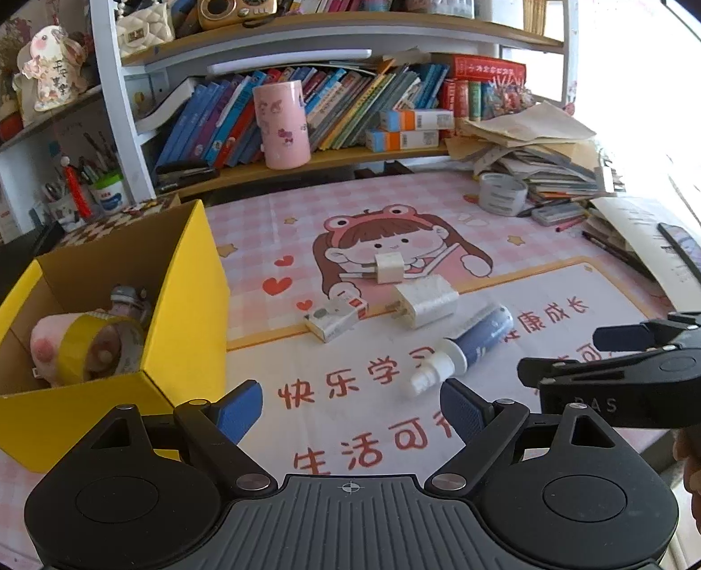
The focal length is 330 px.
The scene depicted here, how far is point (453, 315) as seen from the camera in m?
0.309

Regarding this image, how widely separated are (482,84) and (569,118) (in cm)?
22.8

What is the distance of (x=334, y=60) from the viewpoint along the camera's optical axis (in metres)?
0.543

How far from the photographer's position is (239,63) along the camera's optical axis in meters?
0.474

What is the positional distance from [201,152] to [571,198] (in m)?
0.699

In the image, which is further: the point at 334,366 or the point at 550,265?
the point at 550,265

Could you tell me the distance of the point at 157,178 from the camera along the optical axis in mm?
555

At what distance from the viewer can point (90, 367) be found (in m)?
0.244

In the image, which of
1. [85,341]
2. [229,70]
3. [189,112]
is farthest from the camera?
[189,112]

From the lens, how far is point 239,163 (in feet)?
2.043

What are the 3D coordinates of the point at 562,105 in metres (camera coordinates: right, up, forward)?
(0.487, 0.423, 0.576)

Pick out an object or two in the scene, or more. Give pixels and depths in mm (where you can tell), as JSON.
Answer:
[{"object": "open yellow cardboard box", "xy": [186, 308], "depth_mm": 207}, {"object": "yellow tape roll", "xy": [85, 346], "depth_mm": 198}, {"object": "pink soft toy", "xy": [45, 348]}]

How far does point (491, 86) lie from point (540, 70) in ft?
0.698

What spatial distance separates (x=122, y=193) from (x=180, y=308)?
56.2 centimetres

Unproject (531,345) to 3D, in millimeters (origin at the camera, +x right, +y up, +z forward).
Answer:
(166, -53, 271)

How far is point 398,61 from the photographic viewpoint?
1.970 ft

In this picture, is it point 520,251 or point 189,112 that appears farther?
point 189,112

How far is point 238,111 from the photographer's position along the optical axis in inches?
21.80
